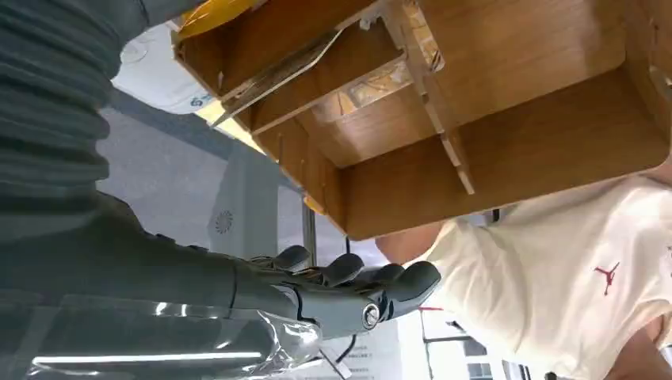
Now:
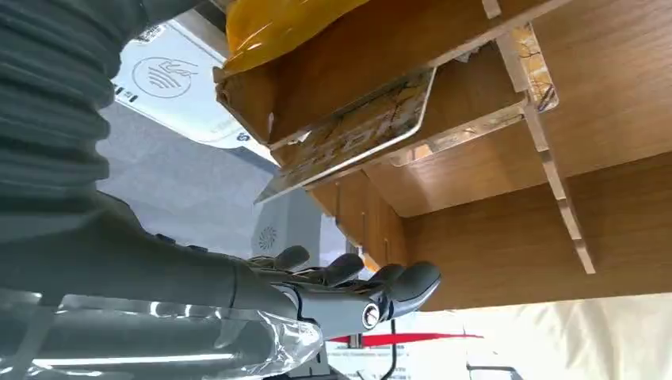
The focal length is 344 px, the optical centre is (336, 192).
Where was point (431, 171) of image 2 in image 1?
[358, 125]
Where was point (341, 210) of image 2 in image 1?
[283, 155]
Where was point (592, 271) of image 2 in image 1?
[473, 191]
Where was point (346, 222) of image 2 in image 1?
[287, 167]
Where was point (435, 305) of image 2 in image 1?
[365, 234]
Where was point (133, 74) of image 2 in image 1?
hidden
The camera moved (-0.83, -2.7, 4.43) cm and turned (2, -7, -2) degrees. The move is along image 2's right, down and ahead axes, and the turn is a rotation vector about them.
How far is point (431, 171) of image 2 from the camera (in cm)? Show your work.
Same point in image 1: (358, 125)
Lens distortion: small
Without the rotation = (358, 125) rotated by (-2, 7, 2) degrees = (403, 138)
Disparity in y = 138 - 171 = -33 px
Pixels from centre = 138 - 192 = -54 px
Depth = (focal length × move down - pixels from centre × move ahead) / disparity = (344 × (-2.7) - (-54) × 4.43) / (-33) = (-928.8 - (-239.22)) / (-33) = -689.58 / (-33) = 20.9 cm
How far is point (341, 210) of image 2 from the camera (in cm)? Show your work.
Same point in image 1: (283, 155)
Lens distortion: small
Without the rotation = (283, 155) rotated by (-2, 7, 2) degrees = (327, 166)
Disparity in y = 166 - 210 = -44 px
Pixels from centre = 166 - 192 = -26 px
Depth = (focal length × move down - pixels from centre × move ahead) / disparity = (344 × (-2.7) - (-26) × 4.43) / (-44) = (-928.8 - (-115.18)) / (-44) = -813.62 / (-44) = 18.5 cm
